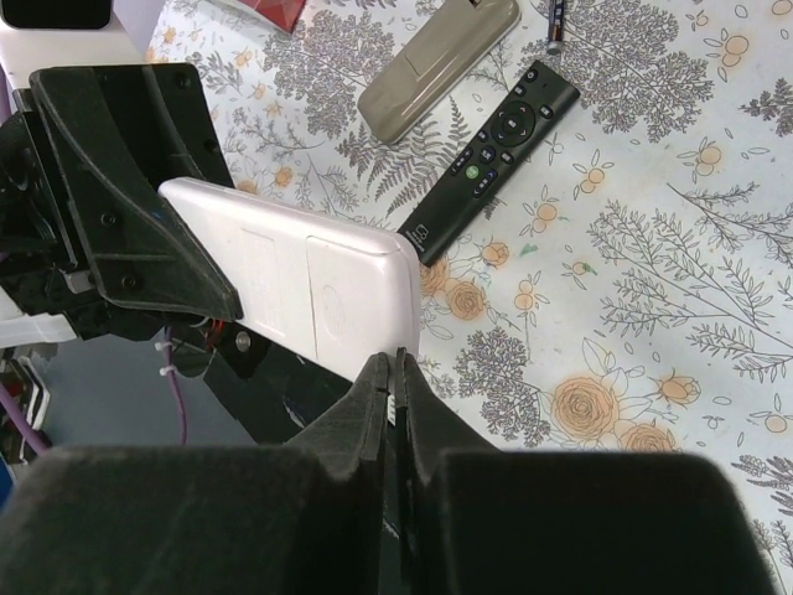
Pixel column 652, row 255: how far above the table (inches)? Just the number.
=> 0.0
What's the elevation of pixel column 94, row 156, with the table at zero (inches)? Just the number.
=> 8.9
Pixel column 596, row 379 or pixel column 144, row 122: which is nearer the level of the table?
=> pixel column 596, row 379
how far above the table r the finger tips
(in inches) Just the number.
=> 7.8
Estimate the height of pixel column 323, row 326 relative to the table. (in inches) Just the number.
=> 7.9
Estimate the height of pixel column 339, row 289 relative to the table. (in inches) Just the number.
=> 8.1
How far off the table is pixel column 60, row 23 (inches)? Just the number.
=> 8.9
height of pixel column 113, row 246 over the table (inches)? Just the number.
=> 8.2
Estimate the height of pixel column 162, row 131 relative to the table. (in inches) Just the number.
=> 7.5
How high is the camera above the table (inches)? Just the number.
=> 12.7
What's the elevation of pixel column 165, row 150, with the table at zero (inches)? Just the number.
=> 7.4
